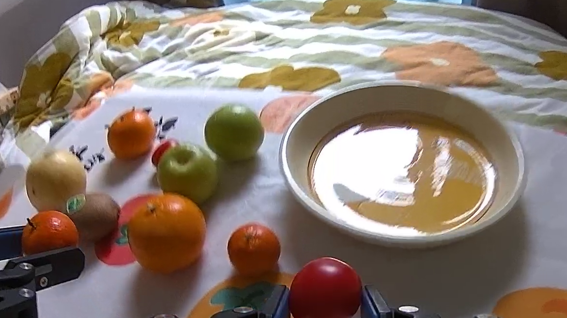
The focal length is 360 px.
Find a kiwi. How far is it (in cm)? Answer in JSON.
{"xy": [93, 213], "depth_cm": 26.9}
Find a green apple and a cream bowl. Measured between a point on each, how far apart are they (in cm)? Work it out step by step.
Green apple: pixel (233, 128), depth ≈ 31.0 cm
Cream bowl: pixel (335, 111), depth ≈ 34.1 cm
Gap across the image ≈ 9.5 cm
Depth gap = 34.1 - 31.0 = 3.1 cm
Total distance = √(gap across the image² + depth gap²) = √(9.5² + 3.1²) = 10.0 cm
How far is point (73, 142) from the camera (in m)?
0.416
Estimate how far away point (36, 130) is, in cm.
82.2
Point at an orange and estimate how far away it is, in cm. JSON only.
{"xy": [165, 233], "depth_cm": 23.3}
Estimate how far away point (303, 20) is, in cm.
110.7
